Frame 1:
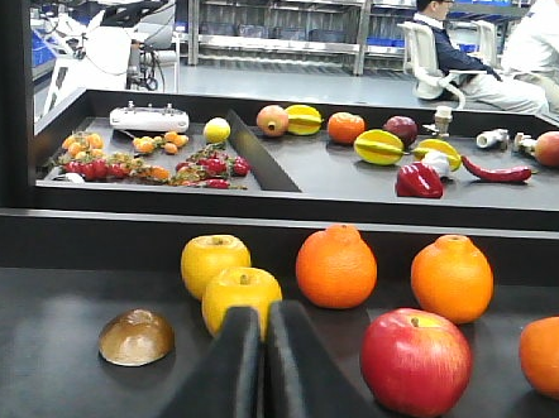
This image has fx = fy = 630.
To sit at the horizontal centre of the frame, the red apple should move left.
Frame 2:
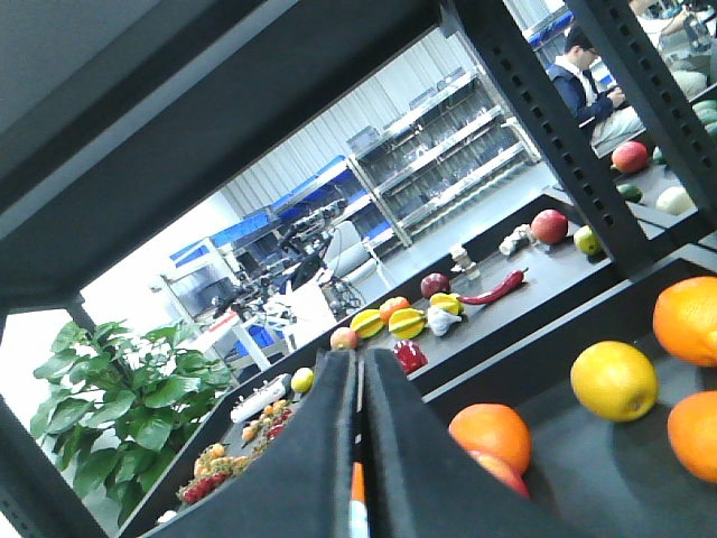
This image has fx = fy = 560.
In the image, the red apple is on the right.
